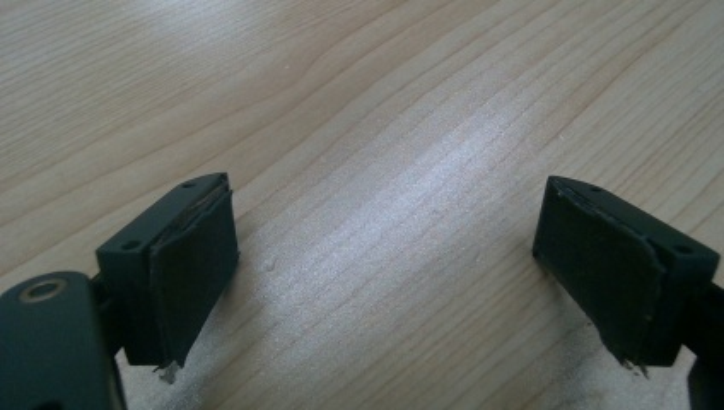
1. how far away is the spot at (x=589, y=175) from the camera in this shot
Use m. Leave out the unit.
0.115
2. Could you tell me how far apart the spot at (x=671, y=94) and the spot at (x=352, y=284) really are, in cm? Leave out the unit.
12.9
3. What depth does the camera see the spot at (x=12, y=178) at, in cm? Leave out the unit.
11.0
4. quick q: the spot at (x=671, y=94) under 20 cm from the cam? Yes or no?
Yes
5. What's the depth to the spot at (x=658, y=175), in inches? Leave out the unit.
4.5
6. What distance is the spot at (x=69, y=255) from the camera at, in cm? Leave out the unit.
10.1
